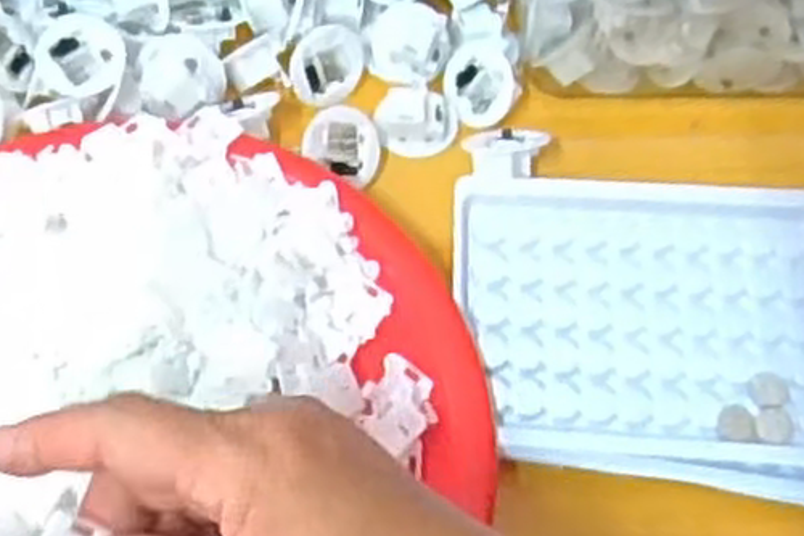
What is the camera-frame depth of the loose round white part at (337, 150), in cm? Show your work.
Opposite edges: (310, 121), (380, 162)
Physical size across the line of sight ≈ 3.1 cm
Size in the image = √((380 − 310)² + (162 − 121)²) = 81 px
Focal length ≈ 1180 px
Distance = focal length × physical size ÷ size in the image = 1180 × 3.1 ÷ 81 = 45.2 cm
